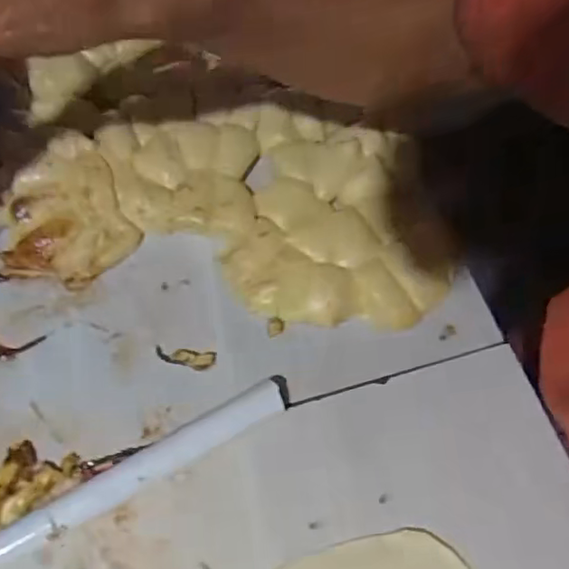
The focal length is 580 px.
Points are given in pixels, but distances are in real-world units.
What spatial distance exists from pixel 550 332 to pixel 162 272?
0.30 meters

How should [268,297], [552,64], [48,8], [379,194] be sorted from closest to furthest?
[48,8], [552,64], [268,297], [379,194]

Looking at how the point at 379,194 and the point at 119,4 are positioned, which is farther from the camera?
the point at 379,194

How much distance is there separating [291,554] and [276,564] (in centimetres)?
1.2

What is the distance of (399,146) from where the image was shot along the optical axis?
51.7 centimetres

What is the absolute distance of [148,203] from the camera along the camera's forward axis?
474 millimetres

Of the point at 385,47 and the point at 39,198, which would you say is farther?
the point at 39,198

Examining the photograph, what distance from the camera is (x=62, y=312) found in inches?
17.47

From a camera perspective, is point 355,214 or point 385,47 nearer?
point 385,47

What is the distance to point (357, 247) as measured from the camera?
469mm

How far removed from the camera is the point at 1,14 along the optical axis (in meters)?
0.28

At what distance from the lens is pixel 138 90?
0.52m

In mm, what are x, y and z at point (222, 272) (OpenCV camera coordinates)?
(-49, -9, 462)

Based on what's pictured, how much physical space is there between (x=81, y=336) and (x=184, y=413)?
0.337ft

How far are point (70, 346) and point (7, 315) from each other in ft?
0.18

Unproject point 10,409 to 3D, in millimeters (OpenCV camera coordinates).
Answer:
(-199, 90, 406)

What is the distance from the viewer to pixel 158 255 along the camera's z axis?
0.47 metres

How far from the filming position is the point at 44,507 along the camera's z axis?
1.204ft

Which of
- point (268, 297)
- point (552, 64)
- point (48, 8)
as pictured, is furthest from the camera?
point (268, 297)

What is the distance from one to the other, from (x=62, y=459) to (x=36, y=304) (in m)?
0.13

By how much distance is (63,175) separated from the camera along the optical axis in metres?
0.47

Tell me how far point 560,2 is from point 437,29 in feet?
0.23

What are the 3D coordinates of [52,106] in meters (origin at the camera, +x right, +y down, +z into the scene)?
(-0.203, -0.155, 0.506)
